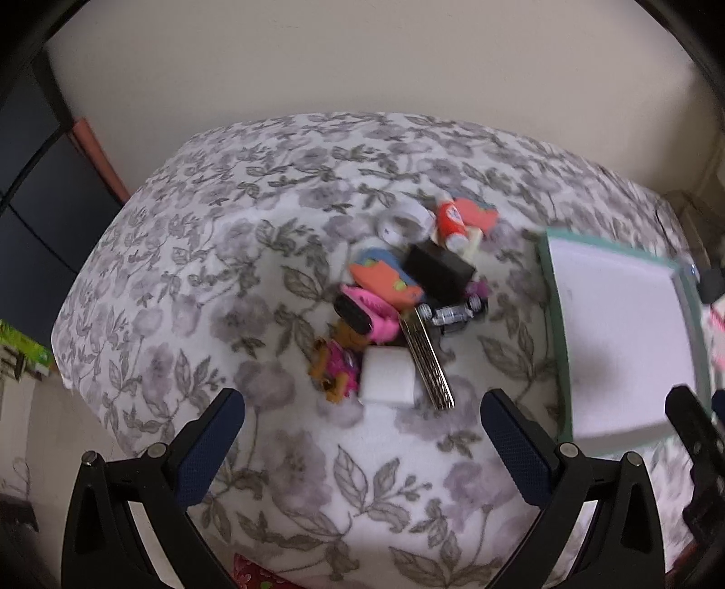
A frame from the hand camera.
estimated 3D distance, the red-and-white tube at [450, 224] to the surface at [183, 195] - 48 cm
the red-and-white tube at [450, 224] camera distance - 24 cm
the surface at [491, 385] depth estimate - 21 cm
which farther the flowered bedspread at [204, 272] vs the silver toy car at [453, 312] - the flowered bedspread
